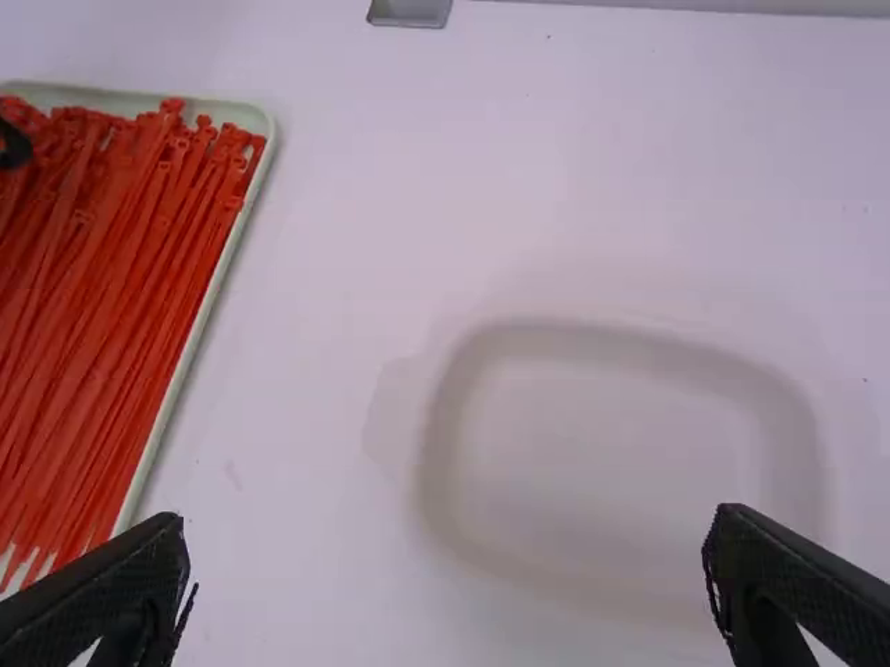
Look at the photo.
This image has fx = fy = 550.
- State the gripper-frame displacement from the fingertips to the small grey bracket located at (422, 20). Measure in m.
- 0.022 metres left, 0.113 metres up and 0.414 metres forward to get there.
